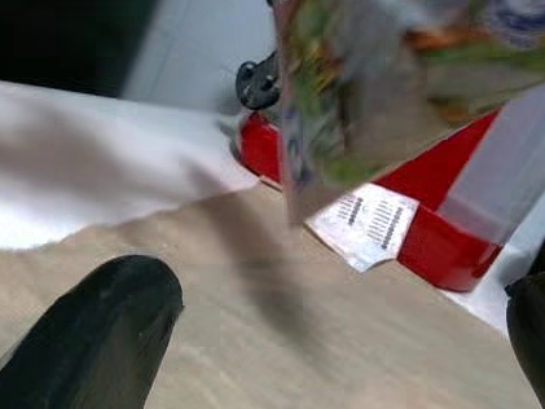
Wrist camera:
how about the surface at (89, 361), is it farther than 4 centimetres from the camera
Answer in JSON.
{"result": true}
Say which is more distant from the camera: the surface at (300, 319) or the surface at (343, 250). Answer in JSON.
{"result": "surface at (343, 250)"}
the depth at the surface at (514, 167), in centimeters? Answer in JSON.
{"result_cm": 38.9}
